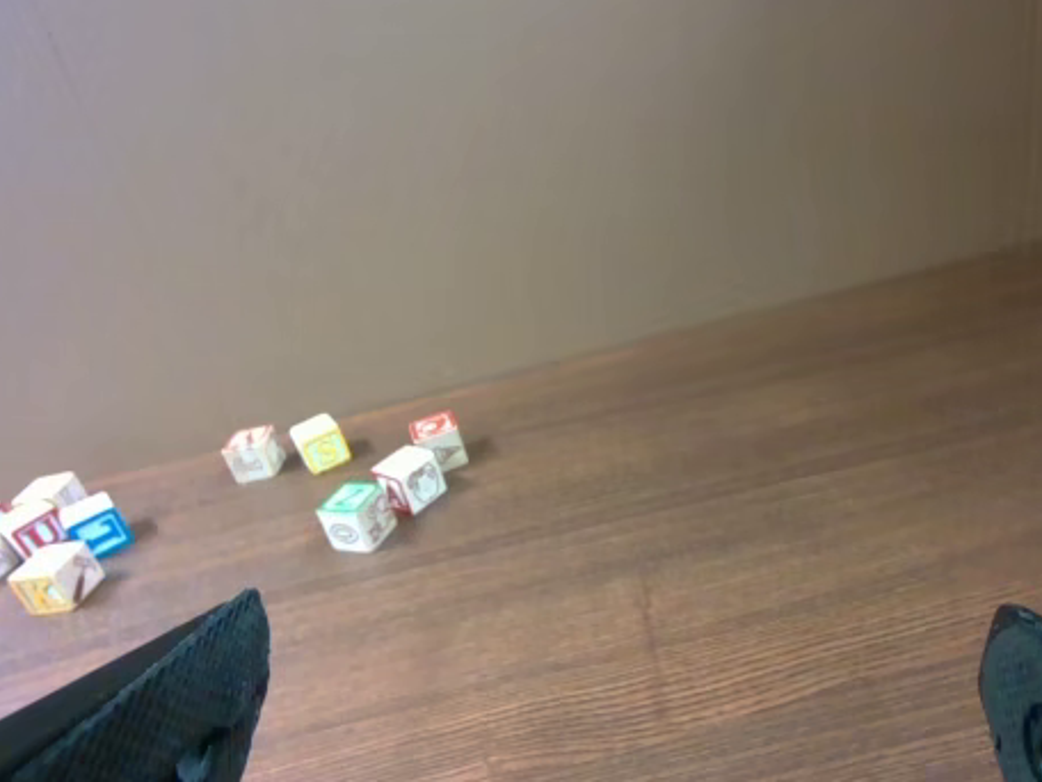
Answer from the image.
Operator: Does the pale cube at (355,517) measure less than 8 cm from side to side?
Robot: Yes
